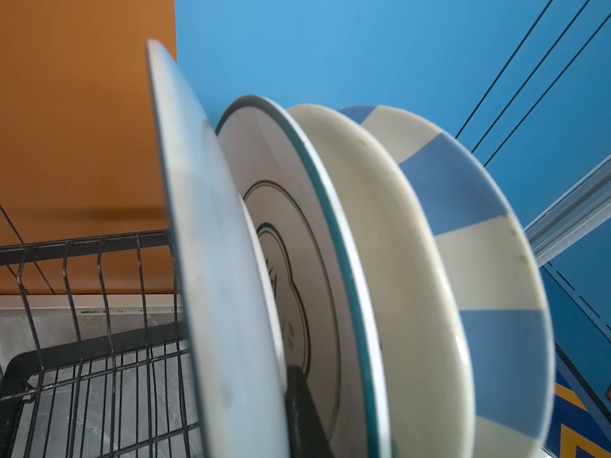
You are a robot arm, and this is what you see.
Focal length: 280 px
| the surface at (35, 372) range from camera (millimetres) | 292 |
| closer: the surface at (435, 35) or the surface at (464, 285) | surface at (464, 285) |
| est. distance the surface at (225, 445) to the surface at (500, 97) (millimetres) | 402 |
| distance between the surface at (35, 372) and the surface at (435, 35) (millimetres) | 542 |
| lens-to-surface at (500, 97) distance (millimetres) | 332 |
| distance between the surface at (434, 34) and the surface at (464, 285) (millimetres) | 249 |
